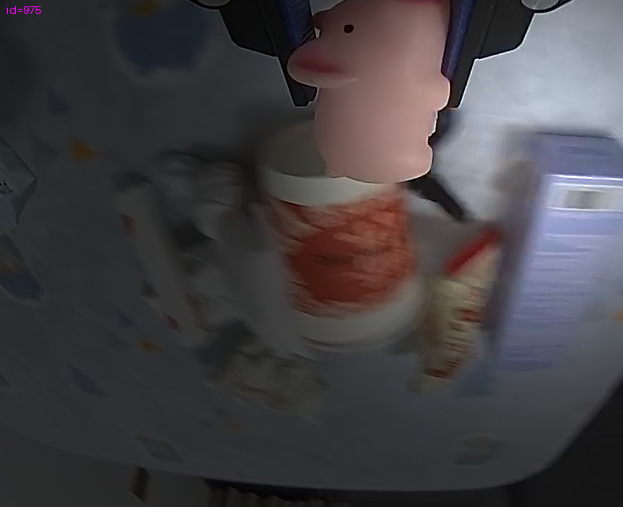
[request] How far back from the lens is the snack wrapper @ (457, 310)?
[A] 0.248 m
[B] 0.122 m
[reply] [A]
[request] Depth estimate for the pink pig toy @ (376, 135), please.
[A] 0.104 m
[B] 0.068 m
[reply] [A]
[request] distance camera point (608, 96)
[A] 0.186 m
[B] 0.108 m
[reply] [A]
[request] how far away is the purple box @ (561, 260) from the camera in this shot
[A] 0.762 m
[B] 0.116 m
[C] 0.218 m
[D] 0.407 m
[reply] [C]
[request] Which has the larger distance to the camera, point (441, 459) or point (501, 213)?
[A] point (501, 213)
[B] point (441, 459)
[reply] [B]
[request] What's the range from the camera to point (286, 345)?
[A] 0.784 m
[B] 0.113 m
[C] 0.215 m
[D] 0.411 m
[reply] [C]
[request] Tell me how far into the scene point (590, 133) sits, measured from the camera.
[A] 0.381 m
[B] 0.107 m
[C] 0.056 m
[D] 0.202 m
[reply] [D]
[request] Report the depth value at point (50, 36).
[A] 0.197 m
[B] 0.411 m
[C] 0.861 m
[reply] [A]
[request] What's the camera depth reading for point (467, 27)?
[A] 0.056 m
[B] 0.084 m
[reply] [B]
